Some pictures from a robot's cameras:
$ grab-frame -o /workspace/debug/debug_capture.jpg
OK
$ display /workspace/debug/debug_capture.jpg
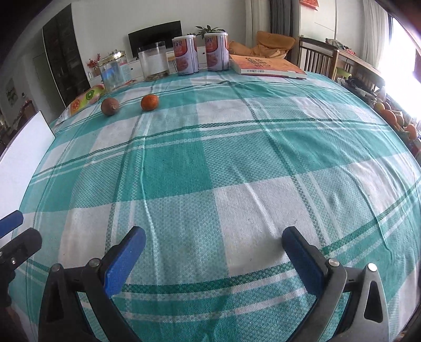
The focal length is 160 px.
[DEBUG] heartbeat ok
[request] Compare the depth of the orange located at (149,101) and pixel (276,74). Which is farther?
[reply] pixel (276,74)
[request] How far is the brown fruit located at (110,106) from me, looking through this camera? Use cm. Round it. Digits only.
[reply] 24
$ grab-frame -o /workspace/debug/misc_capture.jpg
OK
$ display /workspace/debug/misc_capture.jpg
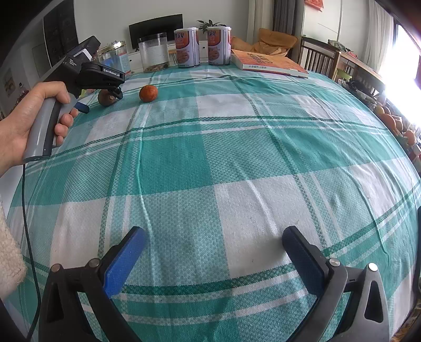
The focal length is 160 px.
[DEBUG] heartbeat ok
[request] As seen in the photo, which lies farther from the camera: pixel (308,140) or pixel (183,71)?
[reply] pixel (183,71)
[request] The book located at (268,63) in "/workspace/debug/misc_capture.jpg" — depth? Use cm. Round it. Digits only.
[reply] 33
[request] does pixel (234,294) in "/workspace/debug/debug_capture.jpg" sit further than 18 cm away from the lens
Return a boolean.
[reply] False
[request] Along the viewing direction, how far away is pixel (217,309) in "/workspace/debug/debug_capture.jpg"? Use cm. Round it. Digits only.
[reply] 8
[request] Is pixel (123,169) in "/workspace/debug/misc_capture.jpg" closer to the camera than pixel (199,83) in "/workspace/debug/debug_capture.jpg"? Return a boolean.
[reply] True
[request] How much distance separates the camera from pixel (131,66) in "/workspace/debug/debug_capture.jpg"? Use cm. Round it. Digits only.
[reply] 188
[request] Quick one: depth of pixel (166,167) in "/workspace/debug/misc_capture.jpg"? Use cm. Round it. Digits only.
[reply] 15
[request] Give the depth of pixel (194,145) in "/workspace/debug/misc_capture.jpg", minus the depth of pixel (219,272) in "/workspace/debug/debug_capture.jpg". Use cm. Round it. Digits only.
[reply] 7
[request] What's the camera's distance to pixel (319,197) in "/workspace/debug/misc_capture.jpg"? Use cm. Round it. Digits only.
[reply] 13
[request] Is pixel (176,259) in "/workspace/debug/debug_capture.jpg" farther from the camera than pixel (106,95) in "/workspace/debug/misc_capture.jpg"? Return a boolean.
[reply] False
